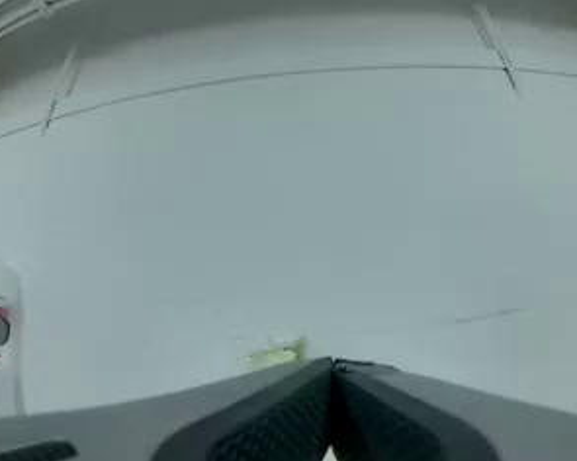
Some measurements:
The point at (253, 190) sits 111.2cm from the camera.
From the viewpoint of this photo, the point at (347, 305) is 94.0cm away.
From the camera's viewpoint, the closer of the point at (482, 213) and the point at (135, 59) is the point at (482, 213).
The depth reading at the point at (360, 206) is 102.5cm.
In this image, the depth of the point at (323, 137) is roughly 112.7cm.
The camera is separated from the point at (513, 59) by 110.4cm.
